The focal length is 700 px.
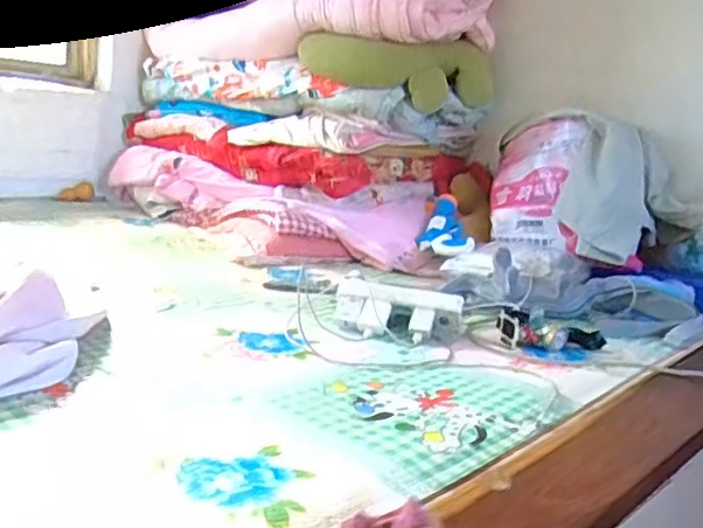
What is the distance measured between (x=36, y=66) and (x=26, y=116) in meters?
0.242

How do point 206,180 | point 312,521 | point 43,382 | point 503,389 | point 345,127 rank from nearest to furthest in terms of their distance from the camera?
point 312,521, point 43,382, point 503,389, point 345,127, point 206,180

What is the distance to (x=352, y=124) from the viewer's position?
1.712 m

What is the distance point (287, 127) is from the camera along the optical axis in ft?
5.893

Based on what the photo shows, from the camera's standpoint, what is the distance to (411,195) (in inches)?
71.90

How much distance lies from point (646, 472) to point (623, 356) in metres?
0.413

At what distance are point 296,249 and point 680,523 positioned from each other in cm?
99.3

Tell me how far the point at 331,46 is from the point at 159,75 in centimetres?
68.4

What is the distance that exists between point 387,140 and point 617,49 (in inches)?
26.16

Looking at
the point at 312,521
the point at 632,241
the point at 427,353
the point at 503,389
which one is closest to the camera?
the point at 312,521

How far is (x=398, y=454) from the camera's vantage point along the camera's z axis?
75.5 centimetres

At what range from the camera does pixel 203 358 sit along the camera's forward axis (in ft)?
3.369

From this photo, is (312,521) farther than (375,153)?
No

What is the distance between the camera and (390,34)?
164.0cm

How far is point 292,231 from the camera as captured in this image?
1.700 meters

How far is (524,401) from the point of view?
36.65 inches

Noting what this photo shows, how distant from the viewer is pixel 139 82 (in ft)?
7.266

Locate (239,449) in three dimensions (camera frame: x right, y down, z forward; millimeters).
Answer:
(-118, 197, 740)

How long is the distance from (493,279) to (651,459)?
63.3 centimetres

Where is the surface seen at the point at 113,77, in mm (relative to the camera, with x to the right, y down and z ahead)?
(-739, -579, 2167)

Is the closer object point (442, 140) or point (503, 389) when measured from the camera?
point (503, 389)

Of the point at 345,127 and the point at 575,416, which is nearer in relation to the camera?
the point at 575,416

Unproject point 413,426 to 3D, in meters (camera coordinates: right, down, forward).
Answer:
(0.075, 0.196, 0.841)
